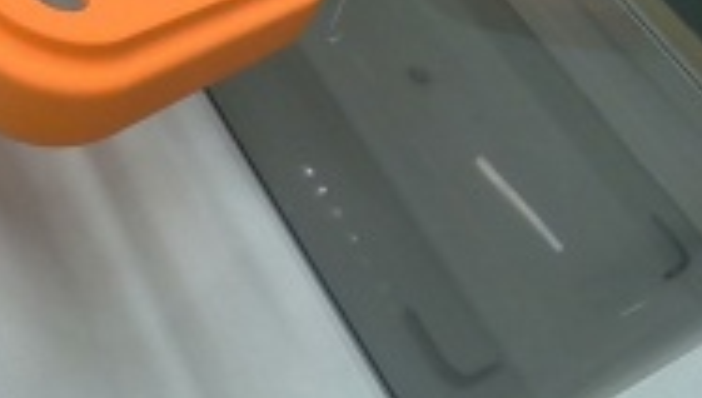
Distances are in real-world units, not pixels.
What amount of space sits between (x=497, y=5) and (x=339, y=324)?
0.270ft

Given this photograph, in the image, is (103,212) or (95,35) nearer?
(95,35)

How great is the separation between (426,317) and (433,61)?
0.05m

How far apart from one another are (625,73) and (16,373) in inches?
4.67

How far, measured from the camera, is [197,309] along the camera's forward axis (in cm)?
17.5

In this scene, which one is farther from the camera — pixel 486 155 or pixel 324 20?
pixel 324 20

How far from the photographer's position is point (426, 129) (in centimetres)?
16.7

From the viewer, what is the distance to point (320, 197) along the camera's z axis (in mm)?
202

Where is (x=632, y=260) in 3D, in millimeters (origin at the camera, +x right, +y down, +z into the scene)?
(48, 11, 143)

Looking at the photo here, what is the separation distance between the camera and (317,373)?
7.09 inches

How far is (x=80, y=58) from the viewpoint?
9.7 cm

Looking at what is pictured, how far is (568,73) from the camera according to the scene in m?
0.14

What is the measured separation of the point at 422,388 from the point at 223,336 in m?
0.05

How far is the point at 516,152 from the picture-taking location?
15.3cm

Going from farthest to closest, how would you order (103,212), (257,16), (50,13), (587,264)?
(103,212) → (587,264) → (257,16) → (50,13)

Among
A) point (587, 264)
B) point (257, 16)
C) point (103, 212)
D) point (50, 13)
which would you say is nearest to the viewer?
point (50, 13)

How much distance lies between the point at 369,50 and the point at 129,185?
63 millimetres

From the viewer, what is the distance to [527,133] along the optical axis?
0.494ft

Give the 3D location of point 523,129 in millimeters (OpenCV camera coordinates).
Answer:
(31, -13, 151)

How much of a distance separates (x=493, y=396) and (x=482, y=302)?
0.065ft

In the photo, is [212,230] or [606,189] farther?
[212,230]

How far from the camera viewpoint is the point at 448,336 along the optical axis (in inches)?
6.83

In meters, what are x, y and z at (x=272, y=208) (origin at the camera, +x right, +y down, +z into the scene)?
(-0.020, 0.002, 0.203)
